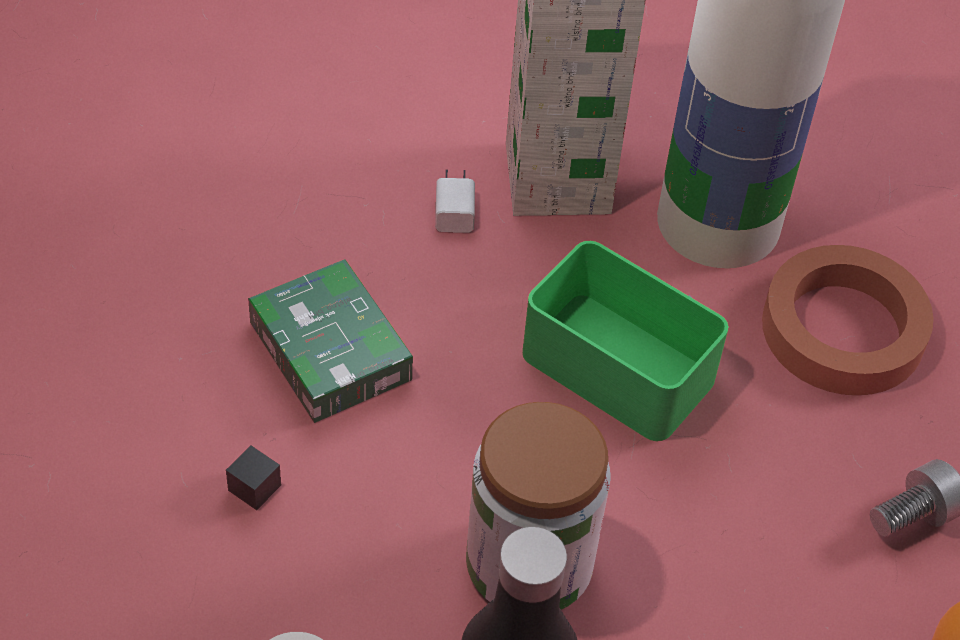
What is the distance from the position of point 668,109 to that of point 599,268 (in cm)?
20.2

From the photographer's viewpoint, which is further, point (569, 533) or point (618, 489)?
point (618, 489)

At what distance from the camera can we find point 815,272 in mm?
1198

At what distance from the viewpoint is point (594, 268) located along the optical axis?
1173 millimetres

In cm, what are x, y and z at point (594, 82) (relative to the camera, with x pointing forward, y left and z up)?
(114.5, -7.4, 15.4)

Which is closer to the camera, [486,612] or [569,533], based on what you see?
[486,612]

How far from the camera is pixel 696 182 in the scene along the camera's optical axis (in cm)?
117.1

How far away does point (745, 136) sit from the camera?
112.2 centimetres

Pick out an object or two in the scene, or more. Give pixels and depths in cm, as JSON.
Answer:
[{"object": "box", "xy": [330, 340], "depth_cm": 113.2}]

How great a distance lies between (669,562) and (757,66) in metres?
0.307

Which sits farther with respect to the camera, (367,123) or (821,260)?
(367,123)

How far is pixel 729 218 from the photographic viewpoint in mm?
1182

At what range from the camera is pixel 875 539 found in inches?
42.97

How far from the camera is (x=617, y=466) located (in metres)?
1.116

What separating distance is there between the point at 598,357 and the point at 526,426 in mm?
137

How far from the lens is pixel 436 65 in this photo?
1335 millimetres

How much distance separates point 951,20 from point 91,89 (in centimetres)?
67.0

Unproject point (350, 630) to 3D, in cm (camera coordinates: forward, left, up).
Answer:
(103.5, 7.6, -18.2)
